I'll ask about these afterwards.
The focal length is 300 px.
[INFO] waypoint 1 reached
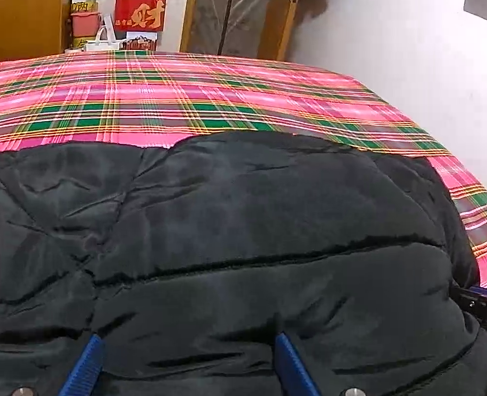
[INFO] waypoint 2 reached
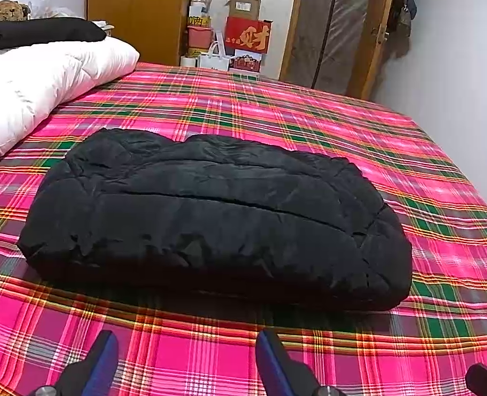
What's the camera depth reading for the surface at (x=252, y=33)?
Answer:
~244.7 cm
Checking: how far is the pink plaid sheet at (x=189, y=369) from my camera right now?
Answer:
~25.5 cm
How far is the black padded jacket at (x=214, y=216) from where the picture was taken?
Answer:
~29.6 cm
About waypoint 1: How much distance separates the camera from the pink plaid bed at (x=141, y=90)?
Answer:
~55.0 cm
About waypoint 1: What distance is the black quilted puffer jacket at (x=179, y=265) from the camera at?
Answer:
~10.8 cm
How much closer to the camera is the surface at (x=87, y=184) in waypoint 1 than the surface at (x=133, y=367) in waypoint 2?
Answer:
10.5 cm
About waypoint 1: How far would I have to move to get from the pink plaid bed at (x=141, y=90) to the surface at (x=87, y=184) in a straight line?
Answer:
~48.2 cm
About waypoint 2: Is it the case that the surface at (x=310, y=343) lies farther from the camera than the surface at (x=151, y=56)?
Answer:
no
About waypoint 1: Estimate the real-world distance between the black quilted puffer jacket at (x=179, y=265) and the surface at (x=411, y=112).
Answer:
~172.8 cm
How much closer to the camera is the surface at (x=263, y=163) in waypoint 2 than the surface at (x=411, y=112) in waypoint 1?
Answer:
103.5 cm
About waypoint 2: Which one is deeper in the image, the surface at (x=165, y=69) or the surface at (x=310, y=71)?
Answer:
the surface at (x=310, y=71)
